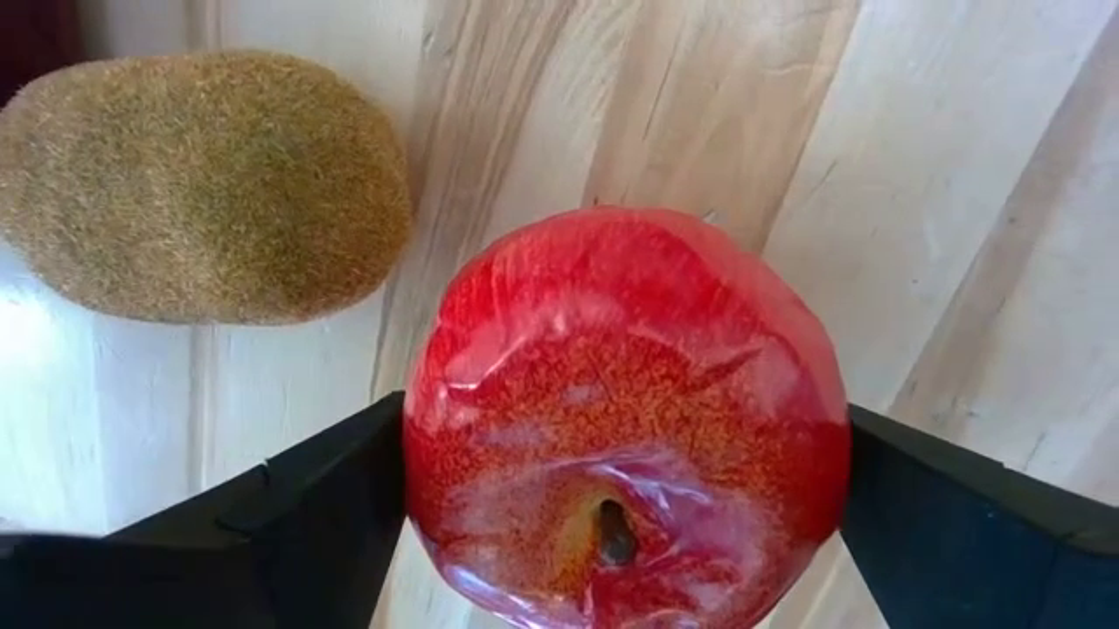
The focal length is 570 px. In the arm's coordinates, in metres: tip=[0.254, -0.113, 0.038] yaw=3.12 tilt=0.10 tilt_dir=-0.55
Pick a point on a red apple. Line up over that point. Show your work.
Red apple: pixel (621, 402)
Spot straight below the gripper: (616, 418)
Offset right in the picture ≈ 0.001 m
Offset up in the picture ≈ 0.016 m
Picture right, in the arm's axes = (cos(yaw), sin(yaw)) = (cos(3.12), sin(3.12)) = (-1.000, 0.022)
Picture up, in the arm's axes = (-sin(yaw), cos(yaw)) = (-0.022, -1.000)
Move = offset right × picture right + offset up × picture up = 0.001 × (-1.000, 0.022) + 0.016 × (-0.022, -1.000) = (-0.001, -0.016) m
Target = tip + move = (0.254, -0.113) + (-0.001, -0.016) = (0.253, -0.129) m
Distance to move = √((-0.001)² + (-0.016)²) = 0.016 m
Lined up before moving (within 0.02 m)? 0.016 < 0.02, so yes
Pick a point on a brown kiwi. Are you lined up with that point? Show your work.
Brown kiwi: pixel (201, 182)
Spot straight below the gripper: (616, 418)
Offset right in the picture ≈ -0.068 m
Offset up in the picture ≈ 0.045 m
Picture right, in the arm's axes = (cos(yaw), sin(yaw)) = (cos(3.12), sin(3.12)) = (-1.000, 0.022)
Picture up, in the arm's axes = (-sin(yaw), cos(yaw)) = (-0.022, -1.000)
Move = offset right × picture right + offset up × picture up = -0.068 × (-1.000, 0.022) + 0.045 × (-0.022, -1.000) = (0.067, -0.046) m
Target = tip + move = (0.254, -0.113) + (0.067, -0.046) = (0.321, -0.159) m
Distance to move = √(0.067² + (-0.046)²) = 0.081 m
Lined up (within 0.02 m)? 0.081 ≥ 0.02, so no
